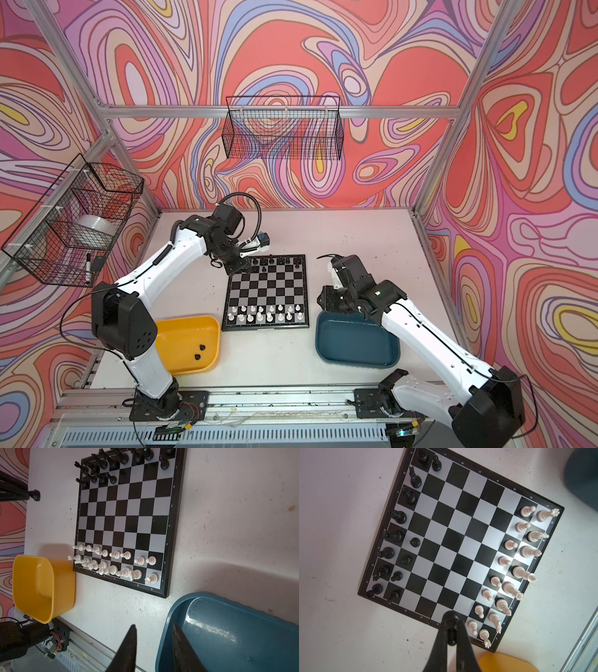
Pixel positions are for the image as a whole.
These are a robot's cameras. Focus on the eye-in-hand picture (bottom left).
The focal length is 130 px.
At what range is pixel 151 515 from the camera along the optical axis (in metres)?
0.245

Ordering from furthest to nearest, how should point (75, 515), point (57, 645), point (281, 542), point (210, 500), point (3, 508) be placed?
point (3, 508)
point (57, 645)
point (75, 515)
point (210, 500)
point (281, 542)

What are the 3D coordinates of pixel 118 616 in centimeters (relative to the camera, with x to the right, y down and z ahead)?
(-7.4, 12.7, 30.6)

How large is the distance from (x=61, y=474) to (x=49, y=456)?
106 millimetres

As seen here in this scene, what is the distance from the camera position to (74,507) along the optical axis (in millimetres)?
382

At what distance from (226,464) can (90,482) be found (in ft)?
1.006

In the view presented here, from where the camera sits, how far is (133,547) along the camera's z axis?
264mm

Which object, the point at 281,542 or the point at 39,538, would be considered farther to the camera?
the point at 39,538

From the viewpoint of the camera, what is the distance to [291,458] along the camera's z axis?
0.542 feet

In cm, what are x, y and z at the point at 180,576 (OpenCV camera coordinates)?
(5.8, 3.0, 23.6)

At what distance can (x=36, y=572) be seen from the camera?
1.542 ft

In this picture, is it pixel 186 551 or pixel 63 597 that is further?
pixel 63 597

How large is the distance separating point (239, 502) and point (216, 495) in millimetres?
37

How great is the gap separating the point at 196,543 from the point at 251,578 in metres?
0.097

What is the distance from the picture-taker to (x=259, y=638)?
0.586ft

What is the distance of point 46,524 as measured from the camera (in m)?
0.456

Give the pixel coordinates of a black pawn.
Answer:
[36,495]

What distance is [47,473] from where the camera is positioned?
45.2 centimetres
